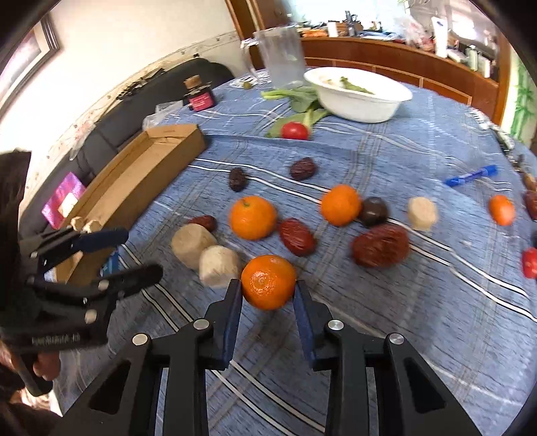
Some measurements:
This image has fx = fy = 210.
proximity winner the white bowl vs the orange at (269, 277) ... The orange
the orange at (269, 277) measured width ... 3 centimeters
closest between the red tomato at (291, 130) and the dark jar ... The red tomato
